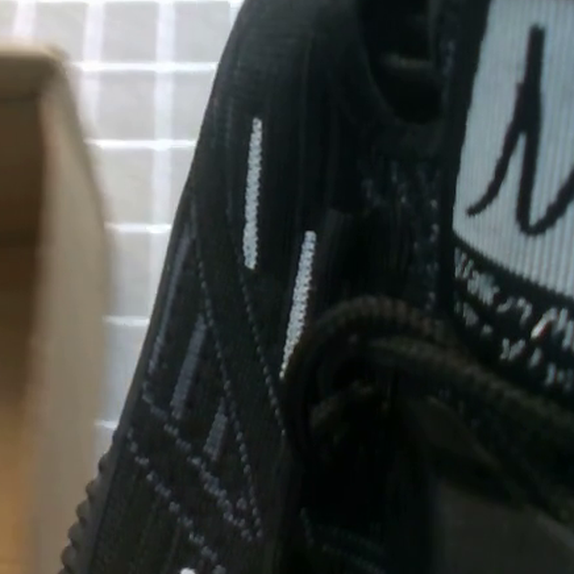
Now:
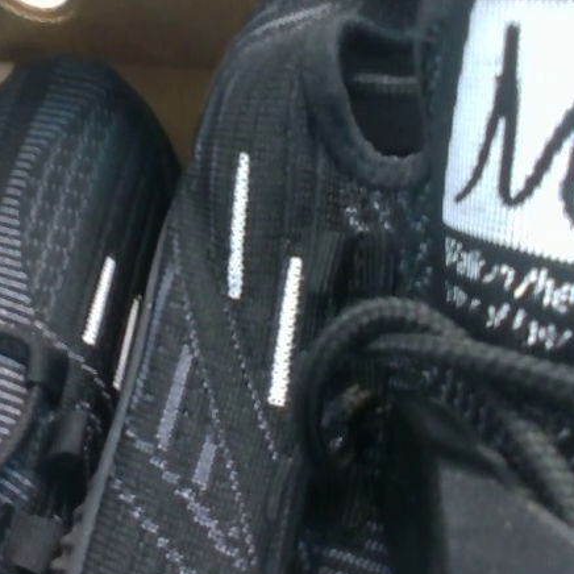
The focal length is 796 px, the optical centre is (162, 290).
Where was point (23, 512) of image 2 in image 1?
out of view
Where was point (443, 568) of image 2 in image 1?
on the gripper
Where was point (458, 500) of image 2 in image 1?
on the gripper
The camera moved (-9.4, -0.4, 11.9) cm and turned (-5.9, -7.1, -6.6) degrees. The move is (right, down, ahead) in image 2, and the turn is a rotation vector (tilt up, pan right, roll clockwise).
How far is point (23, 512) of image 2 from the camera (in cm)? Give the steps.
In image 1: out of view, so can't triangulate
Depth ≈ 16.1 cm
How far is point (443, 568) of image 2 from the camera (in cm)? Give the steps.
In image 1: it moves with the camera, so can't triangulate
Depth ≈ 6.7 cm
